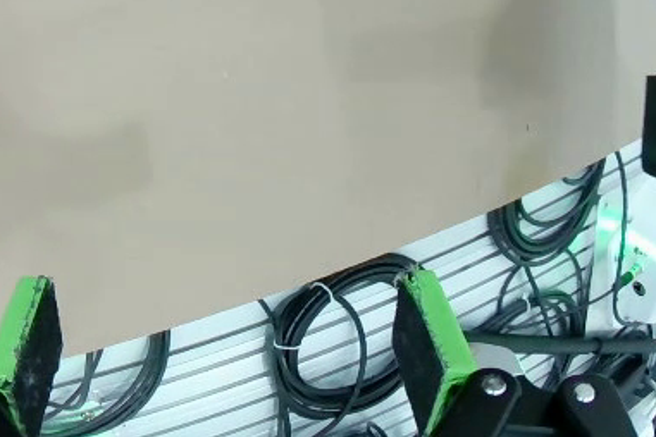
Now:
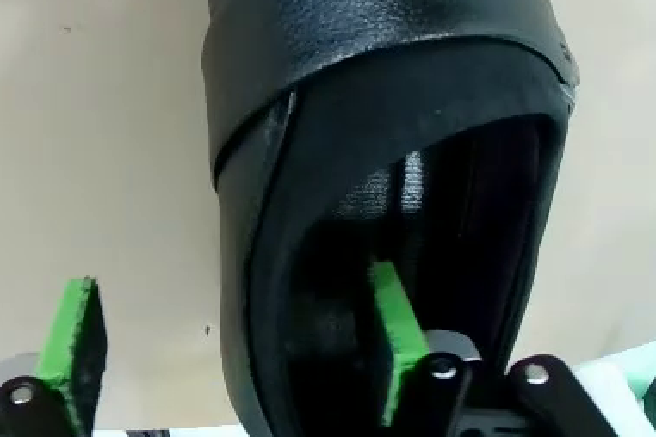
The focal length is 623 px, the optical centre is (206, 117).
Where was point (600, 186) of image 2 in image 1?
[643, 16]
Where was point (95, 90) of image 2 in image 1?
[476, 12]
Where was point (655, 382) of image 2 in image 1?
out of view
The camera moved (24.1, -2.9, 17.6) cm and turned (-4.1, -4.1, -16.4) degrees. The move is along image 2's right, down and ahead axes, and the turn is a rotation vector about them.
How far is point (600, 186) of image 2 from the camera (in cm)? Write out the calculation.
In image 1: (643, 16)
Lens distortion: too large to triangulate
Depth ≈ 20.6 cm
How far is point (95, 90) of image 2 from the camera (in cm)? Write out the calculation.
In image 1: (476, 12)
Lens distortion: too large to triangulate
Depth ≈ 17.1 cm
